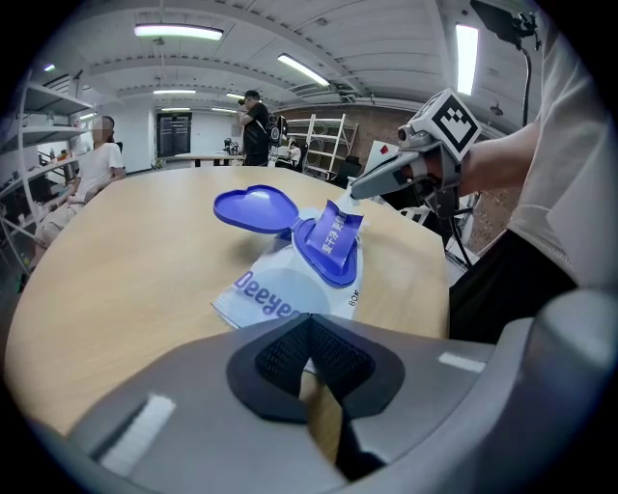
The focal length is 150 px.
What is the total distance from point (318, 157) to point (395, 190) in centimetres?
465.7

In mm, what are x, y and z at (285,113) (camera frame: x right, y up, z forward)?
(-880, 5120, 4493)

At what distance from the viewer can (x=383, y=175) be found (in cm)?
16.4

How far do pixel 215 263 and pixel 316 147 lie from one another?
4885mm

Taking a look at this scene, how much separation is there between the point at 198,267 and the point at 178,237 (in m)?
0.08

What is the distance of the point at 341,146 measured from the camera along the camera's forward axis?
3.52 m

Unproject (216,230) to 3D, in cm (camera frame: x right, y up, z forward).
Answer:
(-14.9, 2.3, 21.4)

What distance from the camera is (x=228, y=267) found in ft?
0.52

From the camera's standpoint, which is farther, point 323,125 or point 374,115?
point 323,125

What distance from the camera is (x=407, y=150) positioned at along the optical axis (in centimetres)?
16.1

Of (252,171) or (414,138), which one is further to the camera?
(252,171)

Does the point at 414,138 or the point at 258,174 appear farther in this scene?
the point at 258,174

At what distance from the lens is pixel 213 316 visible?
108mm

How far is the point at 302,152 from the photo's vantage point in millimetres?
3529

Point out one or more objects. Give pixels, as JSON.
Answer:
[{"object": "blue opening ring", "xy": [323, 260]}]

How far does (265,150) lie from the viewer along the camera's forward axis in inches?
62.73

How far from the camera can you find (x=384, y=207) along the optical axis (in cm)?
59.2

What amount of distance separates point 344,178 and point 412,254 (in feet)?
11.20
